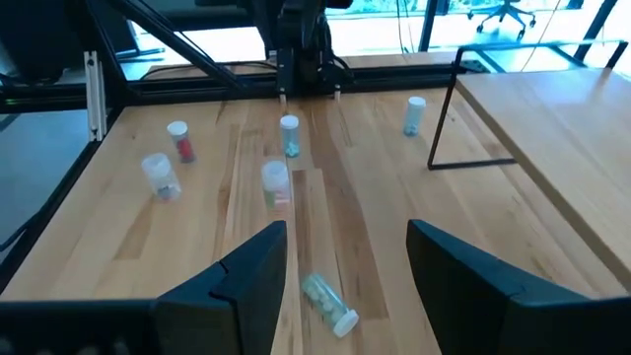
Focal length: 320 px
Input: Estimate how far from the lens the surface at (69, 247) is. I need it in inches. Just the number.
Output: 14.7
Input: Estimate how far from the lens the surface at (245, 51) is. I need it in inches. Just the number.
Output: 30.8
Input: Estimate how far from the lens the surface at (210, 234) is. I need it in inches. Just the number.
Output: 15.3
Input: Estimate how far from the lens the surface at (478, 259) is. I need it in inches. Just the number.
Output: 3.0
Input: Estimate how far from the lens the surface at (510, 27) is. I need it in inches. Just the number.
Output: 125.9
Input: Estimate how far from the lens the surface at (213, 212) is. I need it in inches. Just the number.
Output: 16.3
